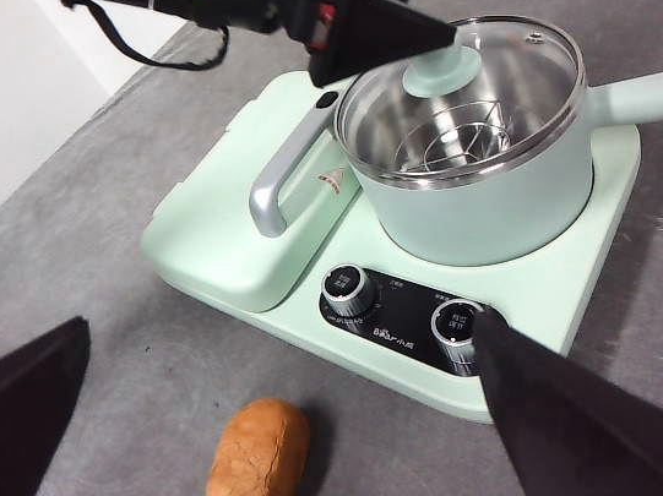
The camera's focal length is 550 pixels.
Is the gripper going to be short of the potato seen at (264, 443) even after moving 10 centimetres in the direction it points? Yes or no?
Yes
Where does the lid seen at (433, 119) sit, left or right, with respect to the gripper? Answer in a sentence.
The side of the gripper that the lid seen at (433, 119) is on is the right.
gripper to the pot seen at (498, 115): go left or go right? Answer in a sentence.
The pot seen at (498, 115) is positioned to the gripper's right.
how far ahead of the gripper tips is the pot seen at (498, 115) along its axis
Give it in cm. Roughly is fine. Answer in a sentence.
Along the gripper's pointing direction, the pot seen at (498, 115) lies ahead of the fingertips by 25 centimetres.
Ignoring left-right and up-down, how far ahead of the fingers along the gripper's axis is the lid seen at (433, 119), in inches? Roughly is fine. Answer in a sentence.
The remaining forward travel before the fingers are even with the lid seen at (433, 119) is 10 inches.
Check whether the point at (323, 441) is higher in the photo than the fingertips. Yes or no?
No.
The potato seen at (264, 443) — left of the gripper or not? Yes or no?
Yes
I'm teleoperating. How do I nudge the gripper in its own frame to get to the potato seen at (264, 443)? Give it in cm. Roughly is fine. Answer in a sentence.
It's 1 centimetre to the left, 21 centimetres down and 18 centimetres forward in the gripper's frame.
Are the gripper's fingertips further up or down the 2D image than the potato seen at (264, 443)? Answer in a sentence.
In the 2D image, the gripper's fingertips appear further up.
